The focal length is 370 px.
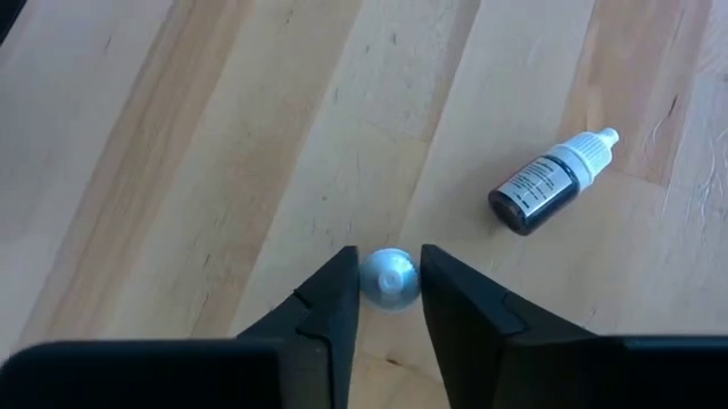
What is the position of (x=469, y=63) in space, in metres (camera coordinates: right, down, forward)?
(0.042, -0.055, 0.143)

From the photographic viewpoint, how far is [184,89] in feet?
0.483

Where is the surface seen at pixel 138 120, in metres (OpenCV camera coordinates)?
(-0.089, -0.033, 0.146)

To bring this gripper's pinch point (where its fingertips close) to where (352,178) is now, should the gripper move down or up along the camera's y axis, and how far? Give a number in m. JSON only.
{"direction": "up", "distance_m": 0.028}

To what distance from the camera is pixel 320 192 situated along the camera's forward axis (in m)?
0.138

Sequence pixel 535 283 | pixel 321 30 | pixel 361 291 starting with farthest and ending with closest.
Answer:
pixel 321 30 → pixel 535 283 → pixel 361 291

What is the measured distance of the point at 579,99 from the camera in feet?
0.456

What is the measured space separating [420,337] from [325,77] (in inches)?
4.08

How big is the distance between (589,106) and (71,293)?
20.6 cm

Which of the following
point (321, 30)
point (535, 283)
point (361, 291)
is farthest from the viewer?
point (321, 30)

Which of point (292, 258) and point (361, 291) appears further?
point (292, 258)

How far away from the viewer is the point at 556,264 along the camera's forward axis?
0.424 ft

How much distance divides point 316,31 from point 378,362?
12.9cm

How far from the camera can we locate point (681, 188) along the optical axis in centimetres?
13.2

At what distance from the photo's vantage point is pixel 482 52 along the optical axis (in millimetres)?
144

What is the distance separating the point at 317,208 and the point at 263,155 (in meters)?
0.030

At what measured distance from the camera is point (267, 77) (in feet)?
0.480

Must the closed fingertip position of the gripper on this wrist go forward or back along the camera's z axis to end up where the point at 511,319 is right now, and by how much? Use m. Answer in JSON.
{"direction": "back", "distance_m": 0.046}

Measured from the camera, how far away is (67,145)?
14.5cm

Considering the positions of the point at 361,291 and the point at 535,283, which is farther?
the point at 535,283

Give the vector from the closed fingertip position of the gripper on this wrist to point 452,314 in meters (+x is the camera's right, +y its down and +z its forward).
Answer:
(0.009, 0.005, -0.030)

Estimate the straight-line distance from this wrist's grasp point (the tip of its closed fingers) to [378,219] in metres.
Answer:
0.029

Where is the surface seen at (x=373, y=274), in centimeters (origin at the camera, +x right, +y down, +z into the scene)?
(0.3, 1.9, 10.0)

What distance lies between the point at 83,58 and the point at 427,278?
16.4 centimetres

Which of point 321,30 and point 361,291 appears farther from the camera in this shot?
point 321,30

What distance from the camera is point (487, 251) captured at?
131 mm

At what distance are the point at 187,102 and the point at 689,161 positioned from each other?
7.53 inches
